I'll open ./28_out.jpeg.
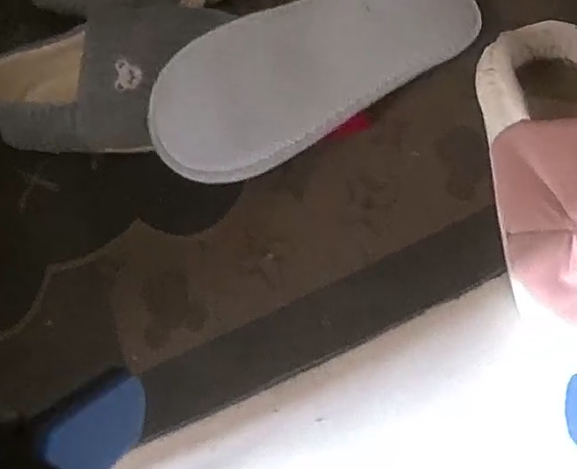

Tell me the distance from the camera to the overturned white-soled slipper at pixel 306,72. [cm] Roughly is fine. 45
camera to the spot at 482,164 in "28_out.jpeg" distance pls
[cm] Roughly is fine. 45
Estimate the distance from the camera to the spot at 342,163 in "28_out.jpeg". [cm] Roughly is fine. 47
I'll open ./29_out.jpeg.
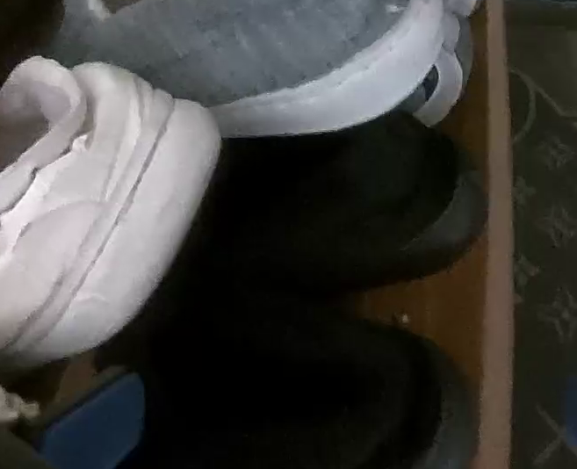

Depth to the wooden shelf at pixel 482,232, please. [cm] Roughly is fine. 30
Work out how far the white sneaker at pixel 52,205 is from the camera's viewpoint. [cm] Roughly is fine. 18
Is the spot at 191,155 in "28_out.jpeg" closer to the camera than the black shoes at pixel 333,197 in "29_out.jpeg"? No
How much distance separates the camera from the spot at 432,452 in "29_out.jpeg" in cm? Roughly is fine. 22
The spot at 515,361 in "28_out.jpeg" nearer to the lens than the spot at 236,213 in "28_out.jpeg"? Yes
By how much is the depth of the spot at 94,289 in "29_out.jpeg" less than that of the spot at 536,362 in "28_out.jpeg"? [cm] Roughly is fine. 20
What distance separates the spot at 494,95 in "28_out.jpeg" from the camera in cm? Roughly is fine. 40
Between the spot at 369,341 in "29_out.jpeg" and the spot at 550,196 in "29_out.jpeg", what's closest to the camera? spot at 369,341 in "29_out.jpeg"
